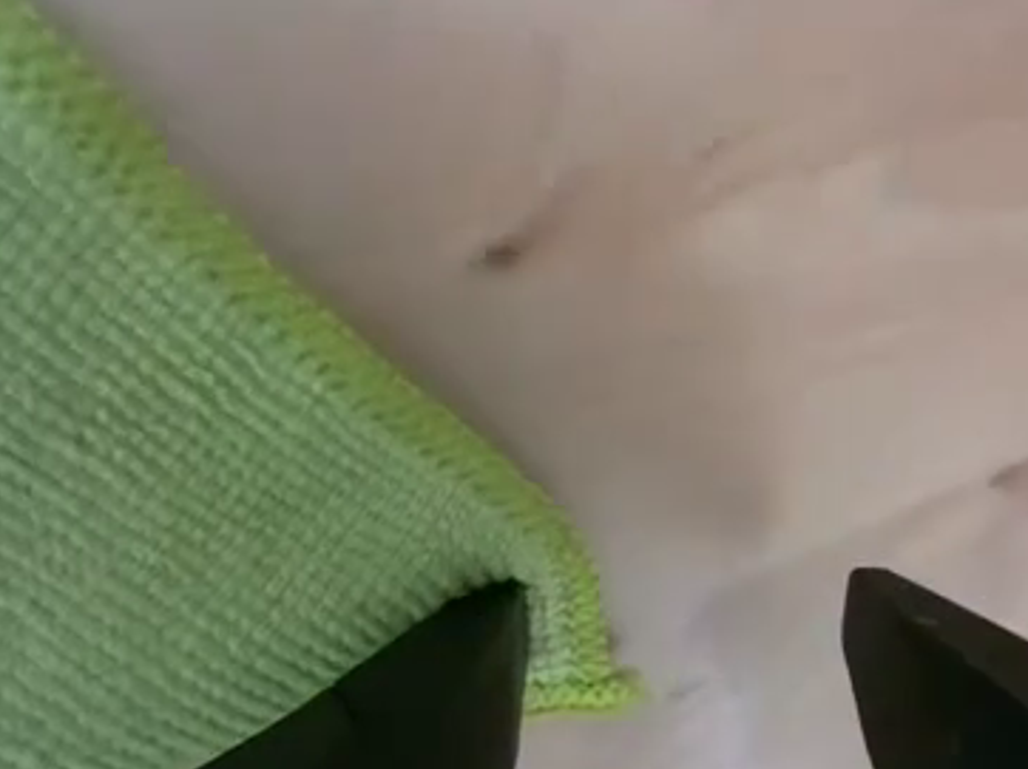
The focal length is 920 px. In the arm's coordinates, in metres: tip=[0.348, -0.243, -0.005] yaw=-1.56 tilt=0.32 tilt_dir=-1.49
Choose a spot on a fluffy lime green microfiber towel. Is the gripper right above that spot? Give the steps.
Fluffy lime green microfiber towel: at (75, 500)
Where the gripper would land: (669, 618)
Error right in the picture ≈ -0.061 m
Error up in the picture ≈ 0.022 m
Picture right, in the arm's axes = (cos(yaw), sin(yaw)) = (cos(-1.56), sin(-1.56)) = (0.011, -1.000)
Picture up, in the arm's axes = (-sin(yaw), cos(yaw)) = (1.000, 0.011)
Move = error right × picture right + error up × picture up = -0.061 × (0.011, -1.000) + 0.022 × (1.000, 0.011) = (0.021, 0.061) m
New position = tip + move = (0.348, -0.243) + (0.021, 0.061) = (0.369, -0.182) m
Length of the move = √(0.021² + 0.061²) = 0.065 m
Lined up (within 0.02 m)? 0.065 ≥ 0.02, so no
